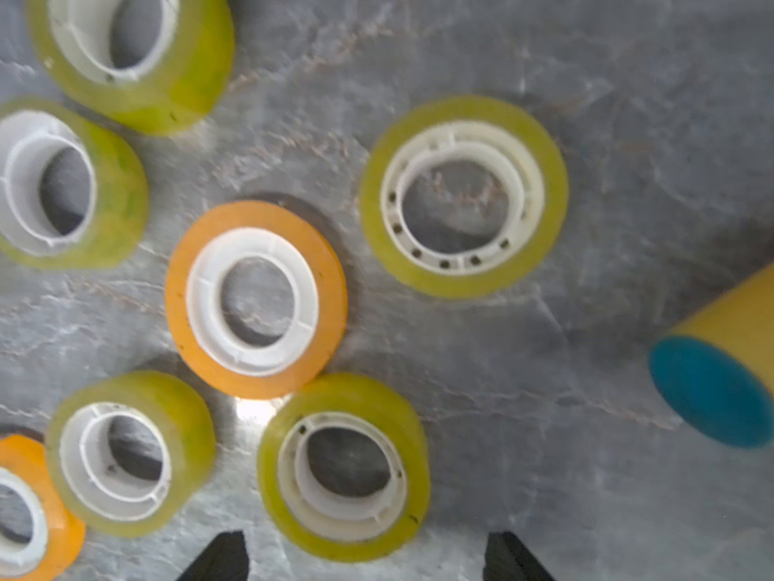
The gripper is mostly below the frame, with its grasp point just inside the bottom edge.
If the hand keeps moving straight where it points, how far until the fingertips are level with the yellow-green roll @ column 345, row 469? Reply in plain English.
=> Counting only the direction the gripper points, the yellow-green roll @ column 345, row 469 is ahead of the jaw tips by 3.1 cm.
